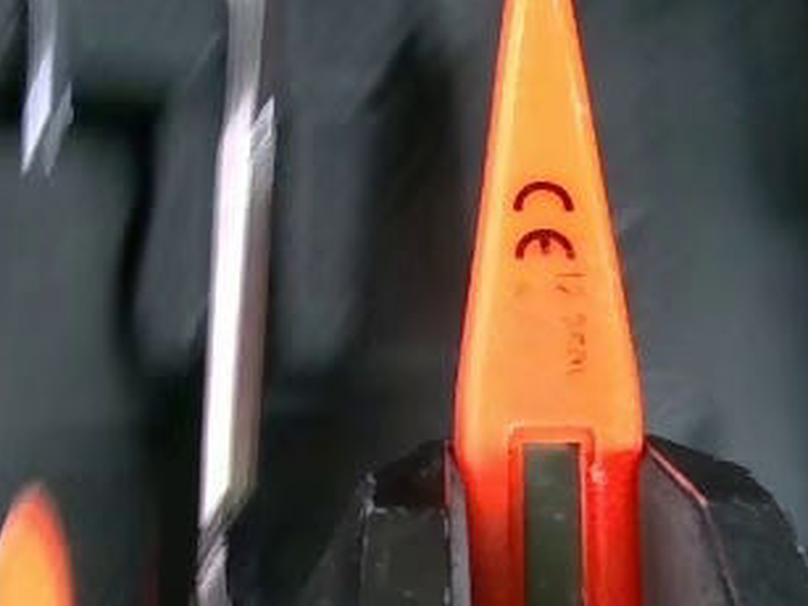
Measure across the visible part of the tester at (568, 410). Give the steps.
Real span ≈ 1.6 cm
Edge pixels: (455, 414), (639, 409)
Apparent span = √((639 - 455)² + (414 - 409)²) = 184 px
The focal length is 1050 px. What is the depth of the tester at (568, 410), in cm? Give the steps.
Distance = focal length · real span / apparent span = 1050 · 1.6 / 184 = 9.1 cm
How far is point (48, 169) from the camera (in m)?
0.112
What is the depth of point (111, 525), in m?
0.106
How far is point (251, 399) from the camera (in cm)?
11.4
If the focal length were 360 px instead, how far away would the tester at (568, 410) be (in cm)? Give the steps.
Distance = focal length · real span / apparent span = 360 · 1.6 / 184 = 3.1 cm
